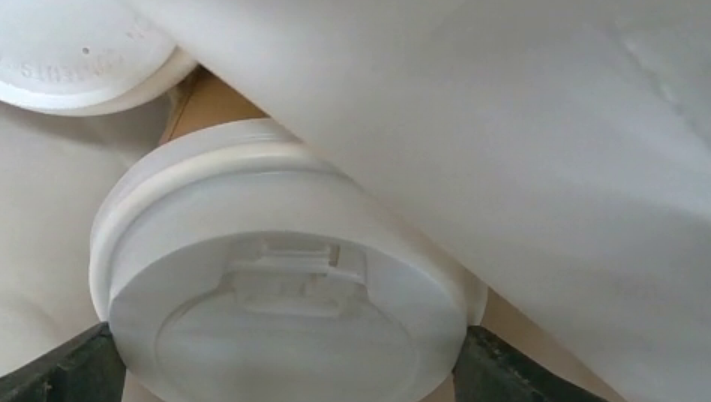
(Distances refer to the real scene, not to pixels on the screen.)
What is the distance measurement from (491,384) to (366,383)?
0.04 meters

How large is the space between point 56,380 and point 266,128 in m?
0.06

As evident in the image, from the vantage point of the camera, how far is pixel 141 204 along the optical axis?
12.5 cm

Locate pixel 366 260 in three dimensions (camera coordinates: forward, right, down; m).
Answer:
(0.124, 0.002, 0.011)

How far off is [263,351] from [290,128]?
50 millimetres

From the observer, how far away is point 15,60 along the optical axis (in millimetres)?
143

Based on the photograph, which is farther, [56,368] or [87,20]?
[87,20]

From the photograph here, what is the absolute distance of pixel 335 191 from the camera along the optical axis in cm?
12.3

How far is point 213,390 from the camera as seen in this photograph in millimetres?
144

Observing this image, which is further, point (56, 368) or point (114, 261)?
point (114, 261)

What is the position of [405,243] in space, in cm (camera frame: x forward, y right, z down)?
(12.5, 0.9, 0.8)

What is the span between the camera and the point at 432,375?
0.466ft

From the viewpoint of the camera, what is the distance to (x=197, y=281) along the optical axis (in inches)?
4.99

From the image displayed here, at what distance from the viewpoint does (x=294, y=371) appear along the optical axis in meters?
0.14

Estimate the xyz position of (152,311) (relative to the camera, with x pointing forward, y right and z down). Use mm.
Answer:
(130, -42, 23)

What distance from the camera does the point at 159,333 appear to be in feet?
0.44

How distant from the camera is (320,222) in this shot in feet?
0.39

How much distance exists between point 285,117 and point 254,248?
0.083 feet
